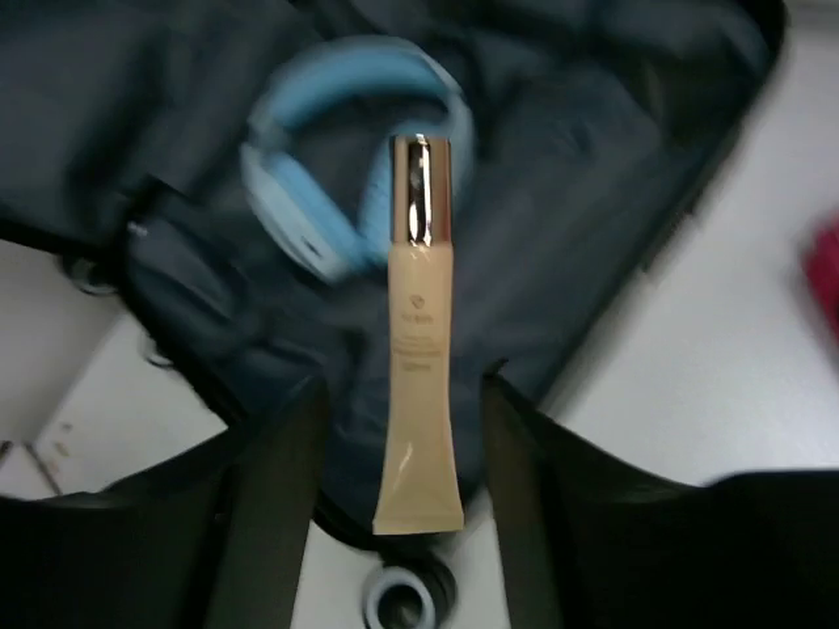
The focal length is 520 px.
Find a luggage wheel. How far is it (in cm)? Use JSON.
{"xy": [412, 595], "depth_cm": 32.7}
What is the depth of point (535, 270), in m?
0.368
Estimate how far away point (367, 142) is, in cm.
48.1
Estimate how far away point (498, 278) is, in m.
0.389
